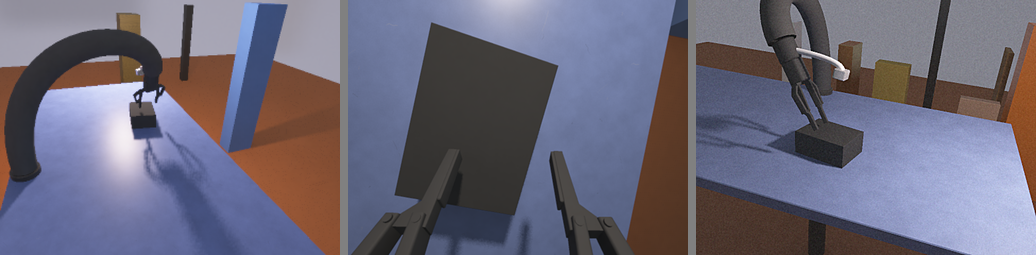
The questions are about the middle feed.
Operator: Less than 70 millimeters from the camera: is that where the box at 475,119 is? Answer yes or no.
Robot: no
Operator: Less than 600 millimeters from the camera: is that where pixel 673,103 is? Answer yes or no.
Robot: no
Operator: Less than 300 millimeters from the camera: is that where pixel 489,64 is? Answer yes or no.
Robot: yes
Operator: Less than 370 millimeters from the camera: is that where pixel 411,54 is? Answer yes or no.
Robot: yes
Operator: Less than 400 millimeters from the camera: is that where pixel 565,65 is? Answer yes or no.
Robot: yes
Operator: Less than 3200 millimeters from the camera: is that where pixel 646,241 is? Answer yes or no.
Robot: yes
